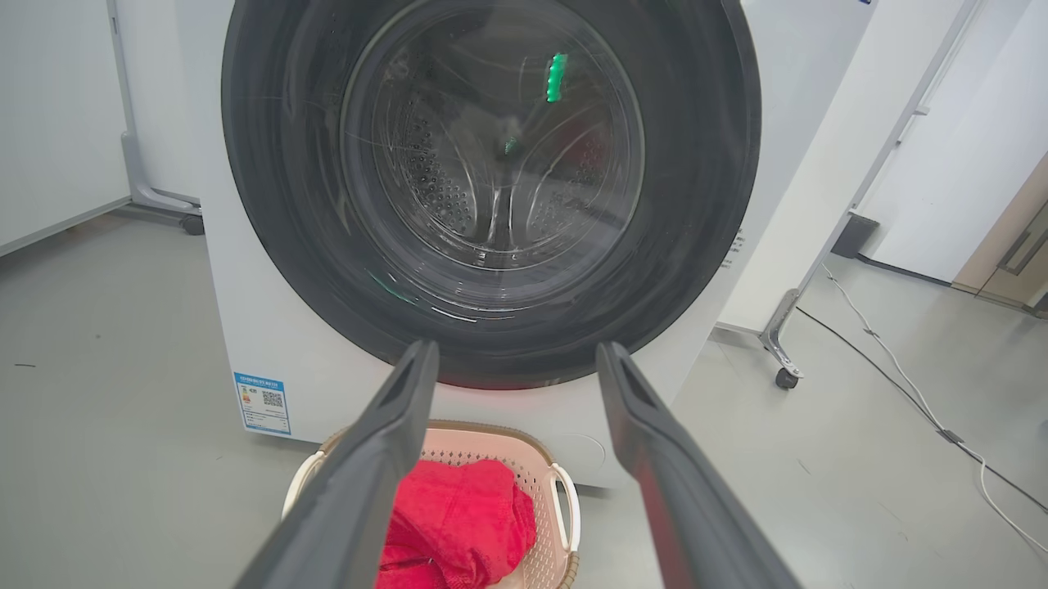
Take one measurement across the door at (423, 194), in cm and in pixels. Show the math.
Real size ≈ 47.4 cm
Edge pixels: (240, 194), (749, 194)
Size in pixels = 749 − 240 = 509 px
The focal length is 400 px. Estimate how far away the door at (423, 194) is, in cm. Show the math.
Distance = focal length × real size / size in pixels = 400 × 47.4 / 509 = 37.2 cm
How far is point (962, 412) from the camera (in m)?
1.28
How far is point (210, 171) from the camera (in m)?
0.38
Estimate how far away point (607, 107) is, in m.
0.37
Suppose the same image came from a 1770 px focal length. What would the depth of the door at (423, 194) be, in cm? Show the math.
Distance = focal length × real size / size in pixels = 1770 × 47.4 / 509 = 164.8 cm
